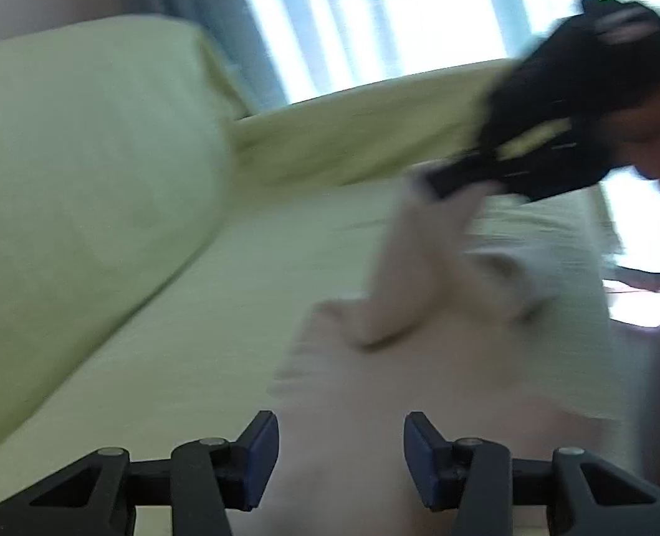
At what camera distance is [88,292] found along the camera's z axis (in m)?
0.520

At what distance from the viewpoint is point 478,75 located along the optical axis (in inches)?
26.20

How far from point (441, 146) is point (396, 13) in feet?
0.989

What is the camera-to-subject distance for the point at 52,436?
0.395m

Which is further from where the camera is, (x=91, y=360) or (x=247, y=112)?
(x=247, y=112)

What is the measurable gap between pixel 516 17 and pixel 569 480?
2.873ft

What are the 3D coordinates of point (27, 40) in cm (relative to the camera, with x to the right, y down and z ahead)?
(-40.2, -31.6, 47.6)

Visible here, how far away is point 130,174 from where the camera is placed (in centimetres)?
60.5

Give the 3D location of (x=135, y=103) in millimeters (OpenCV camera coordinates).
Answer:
(-286, -250, 624)

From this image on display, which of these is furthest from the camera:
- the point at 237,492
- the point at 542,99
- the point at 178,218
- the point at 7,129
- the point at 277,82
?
the point at 277,82

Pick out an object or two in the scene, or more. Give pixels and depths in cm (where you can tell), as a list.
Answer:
- beige garment (415,348)
- green sofa seat (203,310)
- armrest (353,129): 79.5 cm

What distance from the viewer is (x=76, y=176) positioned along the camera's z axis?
0.530 m

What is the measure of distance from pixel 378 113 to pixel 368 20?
23.2cm

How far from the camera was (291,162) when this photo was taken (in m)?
0.862

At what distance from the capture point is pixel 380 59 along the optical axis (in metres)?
0.864

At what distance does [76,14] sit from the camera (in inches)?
31.91

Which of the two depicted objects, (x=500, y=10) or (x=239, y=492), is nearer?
(x=239, y=492)

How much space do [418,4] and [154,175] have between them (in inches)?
22.46
